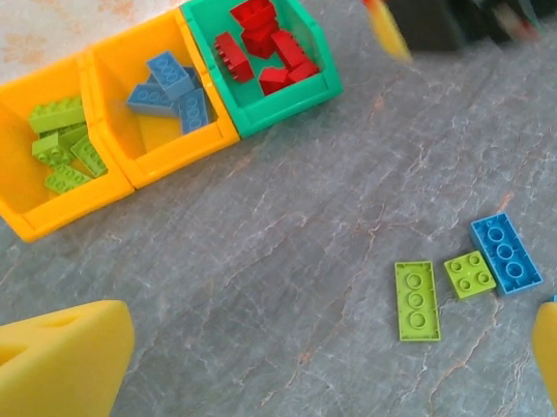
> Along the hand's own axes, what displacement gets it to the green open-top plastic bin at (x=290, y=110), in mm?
Move 44 millimetres left, 59 millimetres down and 344 millimetres forward.
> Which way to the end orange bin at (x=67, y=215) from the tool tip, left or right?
From what I can see, left.
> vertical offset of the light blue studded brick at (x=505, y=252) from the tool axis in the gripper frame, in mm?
The TCP, moving up or down in the tool frame to center on the light blue studded brick at (x=505, y=252), needs to go 140 millimetres down.
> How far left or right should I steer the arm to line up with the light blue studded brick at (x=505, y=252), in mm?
Just about 147 millimetres right.
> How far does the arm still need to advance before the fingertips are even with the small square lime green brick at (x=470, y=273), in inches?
Approx. 7.7 inches.
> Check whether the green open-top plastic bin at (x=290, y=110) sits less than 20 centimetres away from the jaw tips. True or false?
False.
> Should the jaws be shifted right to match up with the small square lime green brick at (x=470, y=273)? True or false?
True.
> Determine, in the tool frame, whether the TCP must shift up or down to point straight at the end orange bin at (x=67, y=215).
For pointing at the end orange bin at (x=67, y=215), the required vertical shift in gripper coordinates is down.
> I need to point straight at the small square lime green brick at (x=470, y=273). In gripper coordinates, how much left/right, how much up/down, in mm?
Go 114 millimetres right and 150 millimetres down.
